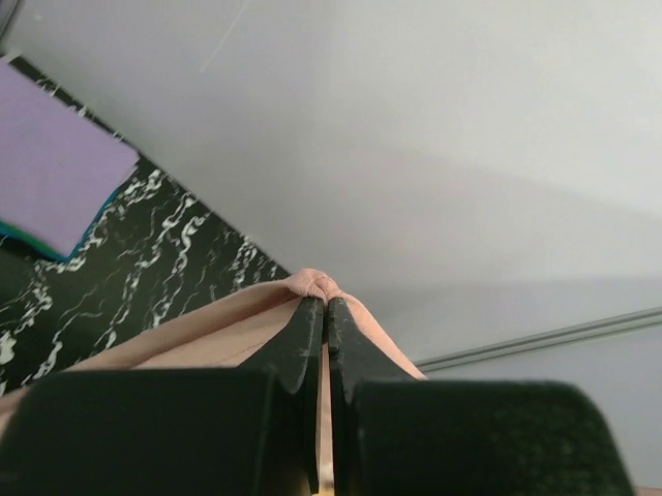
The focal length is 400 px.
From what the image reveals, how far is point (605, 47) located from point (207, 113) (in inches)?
23.10

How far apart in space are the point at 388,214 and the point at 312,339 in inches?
27.82

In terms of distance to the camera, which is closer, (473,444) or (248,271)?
(473,444)

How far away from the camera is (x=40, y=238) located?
0.54m

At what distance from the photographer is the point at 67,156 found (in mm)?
595

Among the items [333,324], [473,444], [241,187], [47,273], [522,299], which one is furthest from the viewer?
[522,299]

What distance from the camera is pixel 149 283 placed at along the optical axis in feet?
2.23

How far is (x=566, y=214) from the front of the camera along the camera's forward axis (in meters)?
0.73

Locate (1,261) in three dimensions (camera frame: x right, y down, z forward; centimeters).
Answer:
(-43.7, 1.3, 52.7)

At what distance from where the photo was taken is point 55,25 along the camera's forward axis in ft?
1.96

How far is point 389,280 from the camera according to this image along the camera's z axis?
94.6 cm

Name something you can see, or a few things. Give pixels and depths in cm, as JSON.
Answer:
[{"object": "folded lavender t-shirt", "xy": [52, 155], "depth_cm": 57.8}, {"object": "cloth", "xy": [316, 281], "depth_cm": 14.8}]

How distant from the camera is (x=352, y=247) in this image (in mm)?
879

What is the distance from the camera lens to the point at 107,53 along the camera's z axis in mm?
620

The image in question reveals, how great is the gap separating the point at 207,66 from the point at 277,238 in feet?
1.26

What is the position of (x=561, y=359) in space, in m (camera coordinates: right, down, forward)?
(0.560, 0.263, 0.978)

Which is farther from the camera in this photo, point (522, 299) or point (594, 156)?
point (522, 299)

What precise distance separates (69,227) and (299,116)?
1.250 ft
